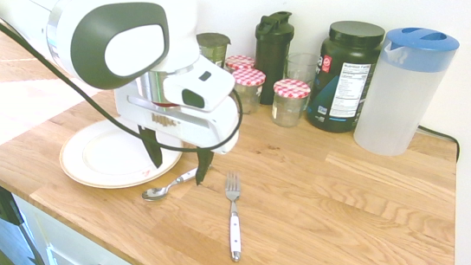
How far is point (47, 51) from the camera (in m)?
0.360
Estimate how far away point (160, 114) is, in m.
0.497
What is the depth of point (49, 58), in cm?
37.2
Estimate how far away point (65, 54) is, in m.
0.332
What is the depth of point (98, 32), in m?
0.306
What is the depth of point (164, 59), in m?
0.366
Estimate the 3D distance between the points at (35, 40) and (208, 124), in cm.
22.6
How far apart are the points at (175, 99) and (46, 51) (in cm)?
15.5
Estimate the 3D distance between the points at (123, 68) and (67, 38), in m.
0.057
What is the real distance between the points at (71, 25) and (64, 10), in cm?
2.1
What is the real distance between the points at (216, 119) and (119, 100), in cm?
17.5
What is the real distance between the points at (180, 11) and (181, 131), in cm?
17.2
